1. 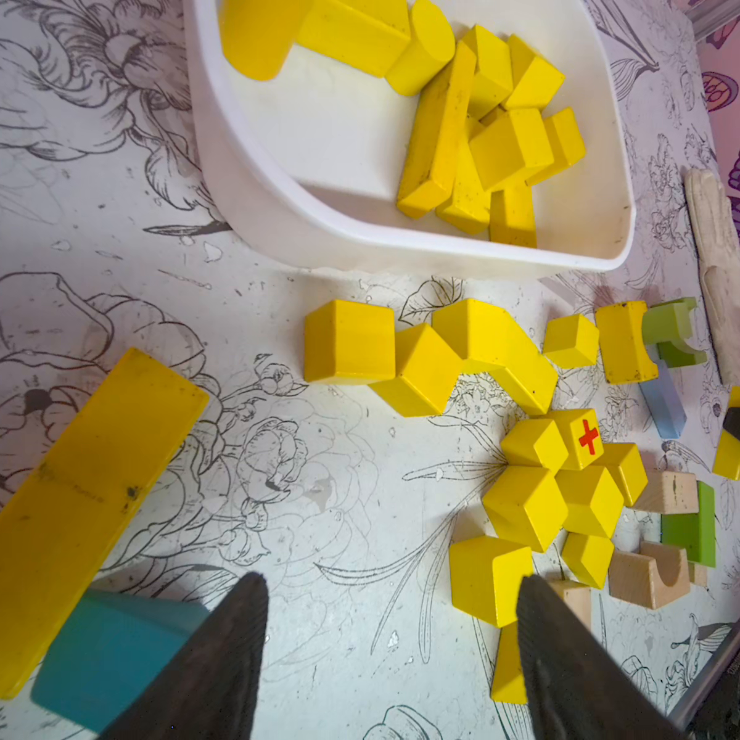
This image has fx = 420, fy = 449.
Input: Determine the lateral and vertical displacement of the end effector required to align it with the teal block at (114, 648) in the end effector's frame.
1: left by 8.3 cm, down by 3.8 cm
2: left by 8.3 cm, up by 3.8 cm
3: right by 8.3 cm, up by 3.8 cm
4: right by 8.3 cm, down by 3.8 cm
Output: 1
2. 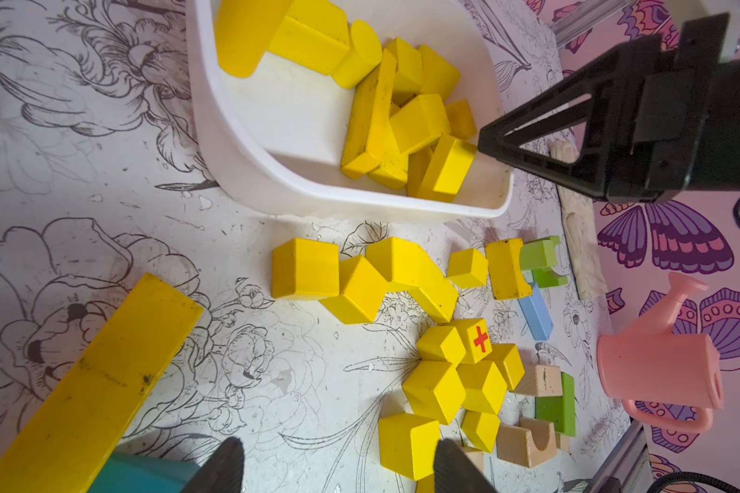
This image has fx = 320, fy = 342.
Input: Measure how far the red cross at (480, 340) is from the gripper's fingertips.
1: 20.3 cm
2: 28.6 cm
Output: 1
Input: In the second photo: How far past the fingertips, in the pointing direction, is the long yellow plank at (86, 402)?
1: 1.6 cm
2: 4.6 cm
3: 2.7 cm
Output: 3
